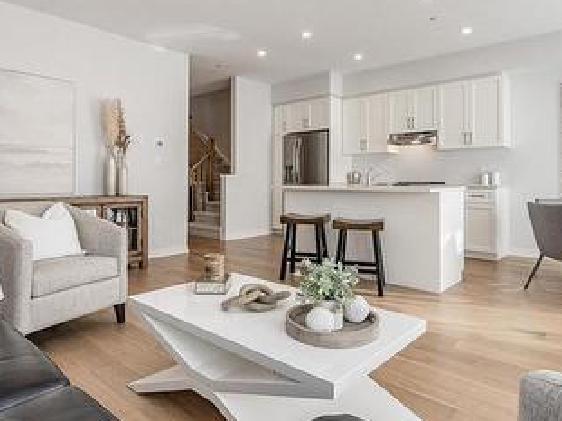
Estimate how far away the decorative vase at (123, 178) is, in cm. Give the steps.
Edge pixels: (123, 157), (123, 195)
Physical size ≈ 40.7 cm
Size in pixels = 195 - 157 = 38 px
Focal length ≈ 410 px
Depth = focal length · physical size / size in pixels = 410 · 40.7 / 38 = 439.1 cm
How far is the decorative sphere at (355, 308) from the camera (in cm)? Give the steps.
Edge pixels: (357, 294), (357, 323)
Physical size ≈ 10.6 cm
Size in pixels = 323 - 294 = 29 px
Depth = focal length · physical size / size in pixels = 410 · 10.6 / 29 = 149.9 cm
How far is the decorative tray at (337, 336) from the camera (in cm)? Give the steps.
Edge pixels: (284, 323), (379, 331)
Physical size ≈ 33.0 cm
Size in pixels = √((379 - 284)² + (331 - 323)²) = 95 px
Depth = focal length · physical size / size in pixels = 410 · 33.0 / 95 = 142.4 cm
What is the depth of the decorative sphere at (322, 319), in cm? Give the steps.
Edge pixels: (304, 319), (335, 319)
Physical size ≈ 10.7 cm
Size in pixels = 335 - 304 = 31 px
Depth = focal length · physical size / size in pixels = 410 · 10.7 / 31 = 141.5 cm
